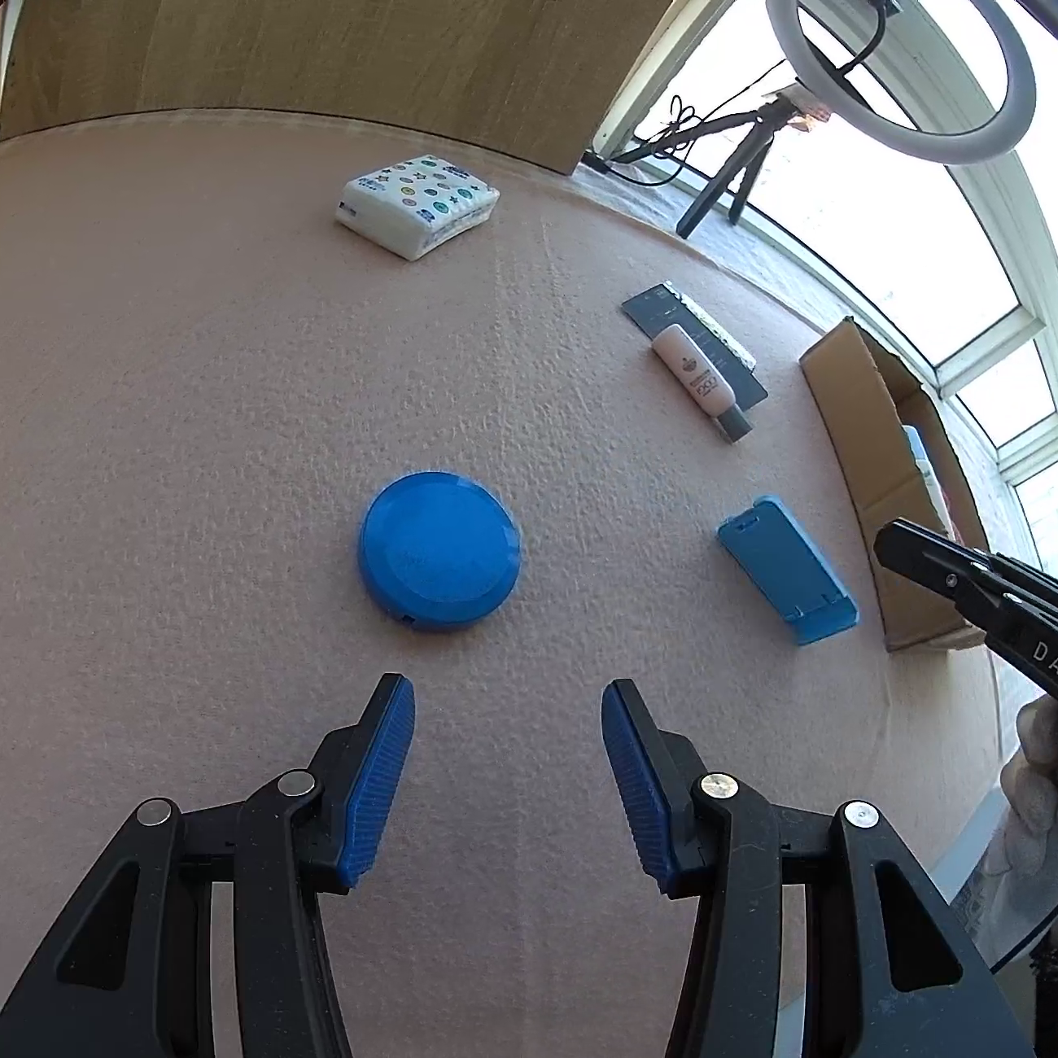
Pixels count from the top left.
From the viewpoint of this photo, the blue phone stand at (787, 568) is 20.3 centimetres away.
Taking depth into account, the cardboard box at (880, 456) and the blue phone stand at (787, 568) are 16.7 centimetres apart.
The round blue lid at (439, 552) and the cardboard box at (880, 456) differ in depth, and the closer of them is the round blue lid.
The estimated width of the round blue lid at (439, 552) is 5.0 centimetres.
